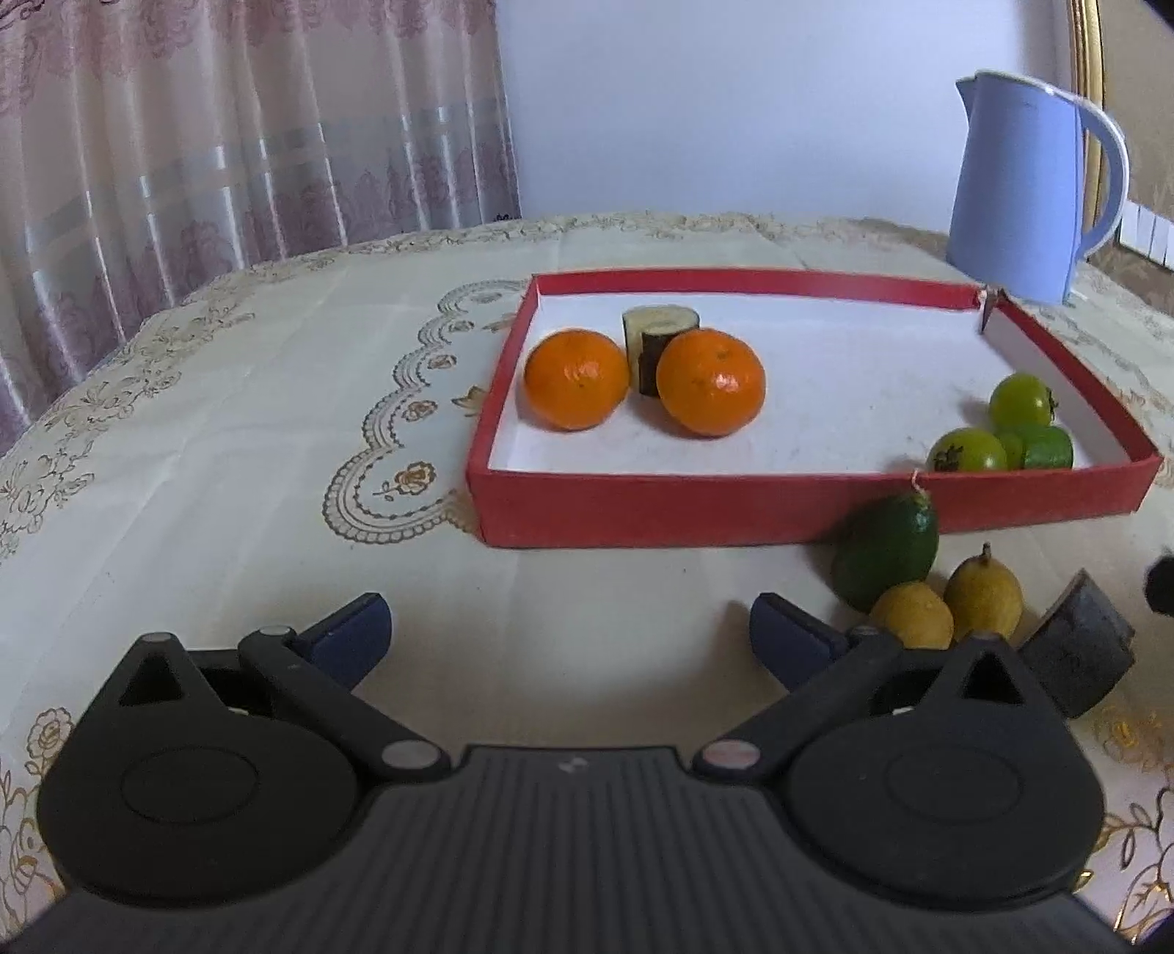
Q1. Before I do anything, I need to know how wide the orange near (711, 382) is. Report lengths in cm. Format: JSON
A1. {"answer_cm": 5}

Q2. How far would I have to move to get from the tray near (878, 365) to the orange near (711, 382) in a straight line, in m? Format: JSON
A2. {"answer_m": 0.14}

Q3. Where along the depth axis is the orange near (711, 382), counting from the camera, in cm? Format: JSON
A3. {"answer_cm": 21}

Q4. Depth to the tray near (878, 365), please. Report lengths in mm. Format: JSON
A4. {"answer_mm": 271}

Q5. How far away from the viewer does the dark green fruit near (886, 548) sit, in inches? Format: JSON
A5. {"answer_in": 6}

